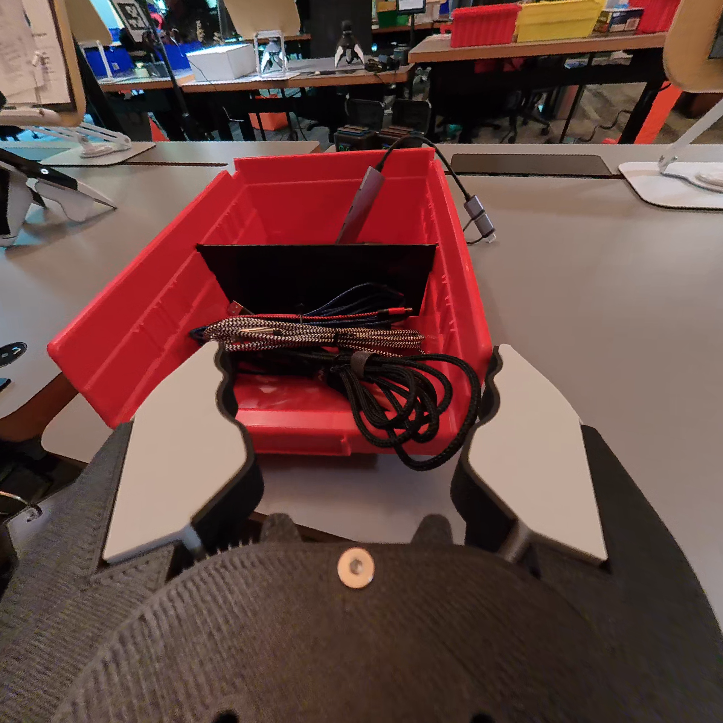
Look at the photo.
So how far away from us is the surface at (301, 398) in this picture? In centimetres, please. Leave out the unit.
23.4
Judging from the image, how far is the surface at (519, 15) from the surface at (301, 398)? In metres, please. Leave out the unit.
1.868
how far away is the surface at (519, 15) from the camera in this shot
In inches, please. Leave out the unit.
48.2
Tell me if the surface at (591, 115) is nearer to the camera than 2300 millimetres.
No
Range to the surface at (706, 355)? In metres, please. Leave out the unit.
0.247
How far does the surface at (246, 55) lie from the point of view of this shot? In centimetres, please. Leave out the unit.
160.7
